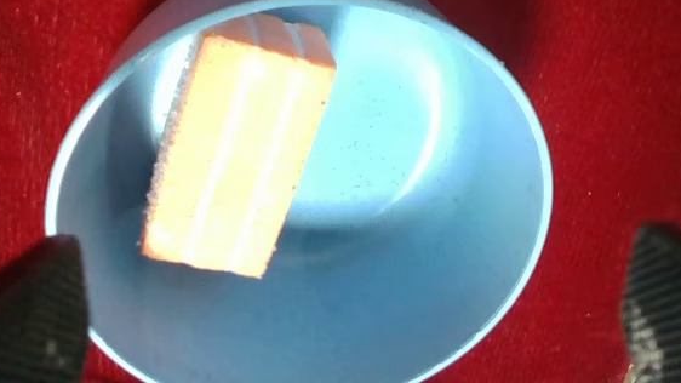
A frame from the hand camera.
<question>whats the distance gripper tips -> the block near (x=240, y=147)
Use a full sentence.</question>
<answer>The gap between the jaw tips and the block near (x=240, y=147) is about 6.7 cm.</answer>
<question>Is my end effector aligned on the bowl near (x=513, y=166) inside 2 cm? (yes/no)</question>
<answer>No</answer>
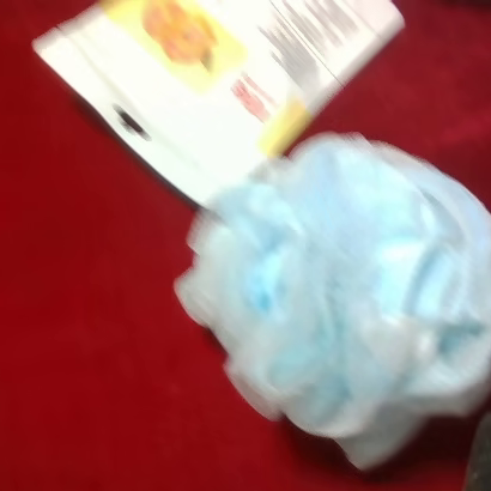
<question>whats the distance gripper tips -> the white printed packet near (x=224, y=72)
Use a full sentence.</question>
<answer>The gap between the jaw tips and the white printed packet near (x=224, y=72) is about 34.5 cm.</answer>
